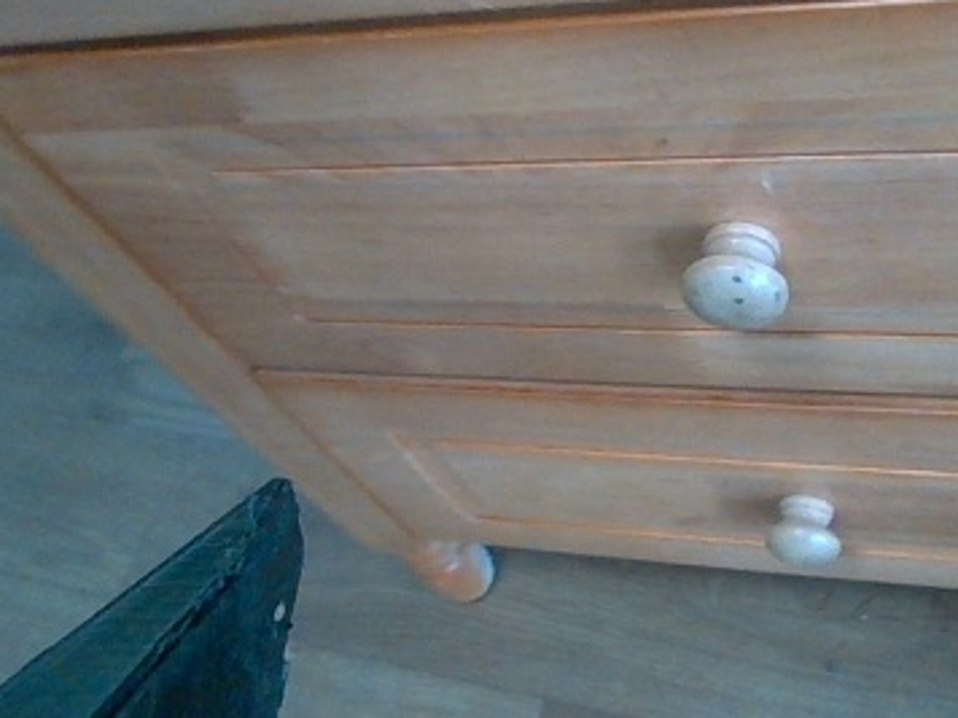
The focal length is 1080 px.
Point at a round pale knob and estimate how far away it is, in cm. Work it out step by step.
Position in the image: (803, 539)
Opposite edges: (804, 496), (804, 566)
Size in the image = 566 - 496 = 70 px
True size ~ 2.3 cm
Depth = focal length * true size / size in the image = 1080 * 2.3 / 70 = 35.5 cm
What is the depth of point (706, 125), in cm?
22.1
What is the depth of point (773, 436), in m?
0.330
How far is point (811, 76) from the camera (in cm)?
20.4
